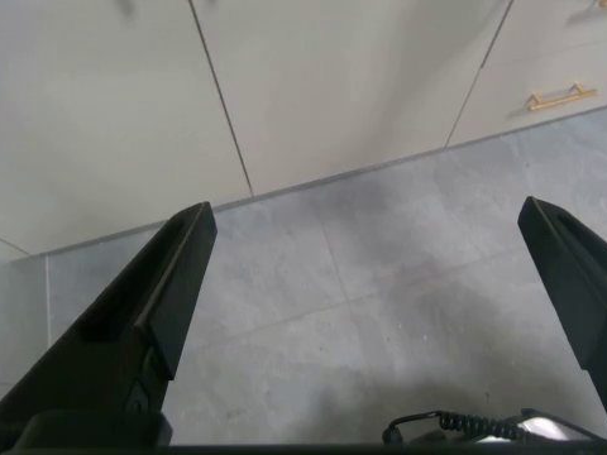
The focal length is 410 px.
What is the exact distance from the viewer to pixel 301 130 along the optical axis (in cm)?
64.1

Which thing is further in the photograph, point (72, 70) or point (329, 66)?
point (329, 66)

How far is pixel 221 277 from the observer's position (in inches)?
32.76

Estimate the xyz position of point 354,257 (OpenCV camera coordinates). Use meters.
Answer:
(0.106, 0.061, 0.840)

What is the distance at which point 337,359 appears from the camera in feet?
2.487

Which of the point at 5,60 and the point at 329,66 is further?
the point at 329,66

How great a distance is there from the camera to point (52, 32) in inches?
15.95

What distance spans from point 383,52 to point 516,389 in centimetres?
62.8

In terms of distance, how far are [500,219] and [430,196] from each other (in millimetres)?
158

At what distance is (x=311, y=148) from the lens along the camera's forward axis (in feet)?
2.266

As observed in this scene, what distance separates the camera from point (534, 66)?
0.651m

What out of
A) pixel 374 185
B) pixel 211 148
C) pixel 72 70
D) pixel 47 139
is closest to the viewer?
pixel 72 70

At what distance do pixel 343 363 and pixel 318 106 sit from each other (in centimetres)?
45.7

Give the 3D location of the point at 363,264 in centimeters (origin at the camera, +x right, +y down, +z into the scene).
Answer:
(12.3, 7.6, 83.3)

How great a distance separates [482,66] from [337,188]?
39.2 centimetres

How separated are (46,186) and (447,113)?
0.633 m

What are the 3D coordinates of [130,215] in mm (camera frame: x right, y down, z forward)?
(-289, -20, 718)

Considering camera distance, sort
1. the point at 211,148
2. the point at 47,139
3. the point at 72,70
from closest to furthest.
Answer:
the point at 72,70 < the point at 47,139 < the point at 211,148

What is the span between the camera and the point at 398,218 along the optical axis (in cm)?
87.3

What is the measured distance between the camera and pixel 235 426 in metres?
0.717

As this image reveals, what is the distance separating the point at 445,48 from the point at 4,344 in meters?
0.815

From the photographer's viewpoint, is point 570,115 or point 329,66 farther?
point 570,115

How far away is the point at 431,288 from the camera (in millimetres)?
805
